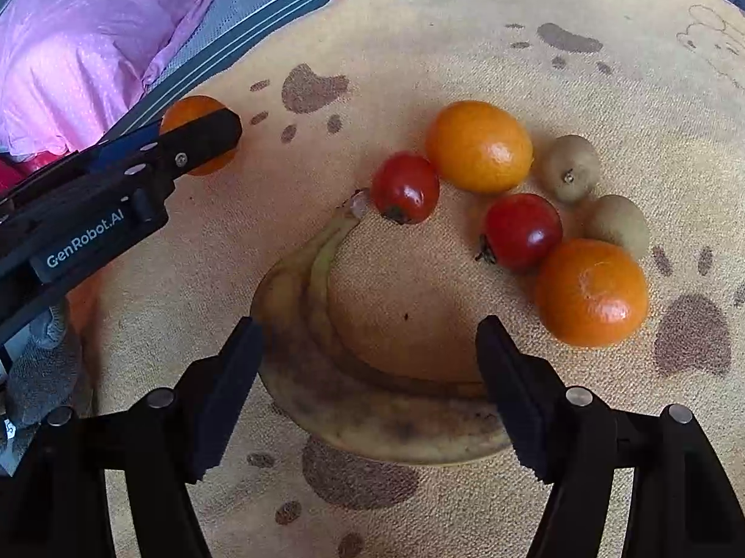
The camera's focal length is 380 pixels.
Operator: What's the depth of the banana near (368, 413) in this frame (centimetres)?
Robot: Around 11.7cm.
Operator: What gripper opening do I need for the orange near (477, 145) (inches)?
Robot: Around 1.7in.
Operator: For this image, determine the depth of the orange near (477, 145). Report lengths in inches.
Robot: Around 5.3in.
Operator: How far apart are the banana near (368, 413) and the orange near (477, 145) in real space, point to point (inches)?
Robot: Around 4.1in.
